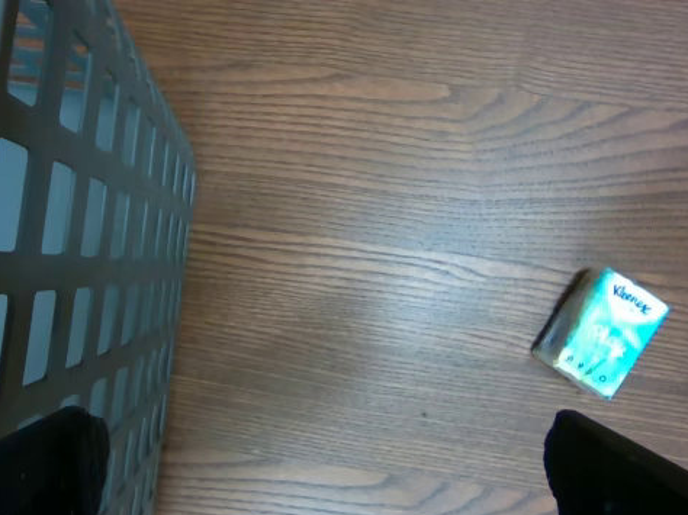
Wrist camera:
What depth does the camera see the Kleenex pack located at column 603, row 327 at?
Maybe 30.6 cm.
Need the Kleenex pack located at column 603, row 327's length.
Roughly 7.6 cm.
